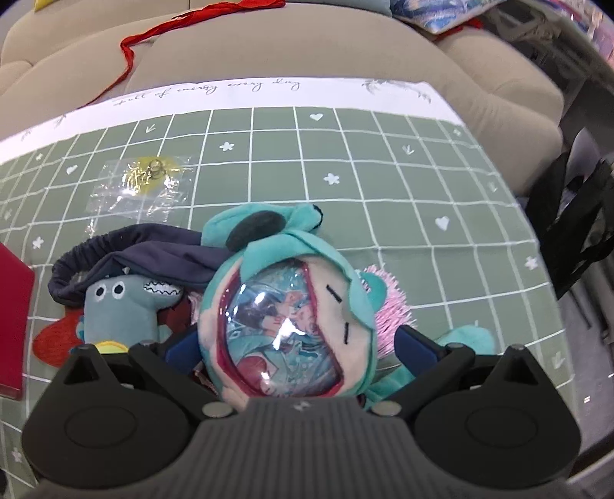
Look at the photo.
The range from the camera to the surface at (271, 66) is 36 cm.
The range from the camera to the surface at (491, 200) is 25 cm.
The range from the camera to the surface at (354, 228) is 21 cm.
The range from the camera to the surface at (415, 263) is 20 cm.
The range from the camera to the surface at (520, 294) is 20 cm.
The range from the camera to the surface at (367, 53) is 41 cm.
